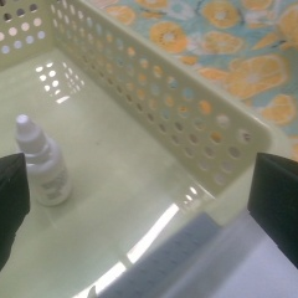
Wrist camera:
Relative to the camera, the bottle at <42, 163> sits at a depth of 16.0 cm.
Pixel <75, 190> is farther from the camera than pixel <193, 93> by 2.8 cm.
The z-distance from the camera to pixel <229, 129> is 17.2 cm.
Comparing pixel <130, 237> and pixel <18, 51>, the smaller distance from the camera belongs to pixel <130, 237>.
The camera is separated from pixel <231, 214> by 12.0 cm.
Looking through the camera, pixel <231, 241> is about 19.8 cm away.
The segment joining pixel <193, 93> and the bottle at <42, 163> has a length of 10.6 cm.
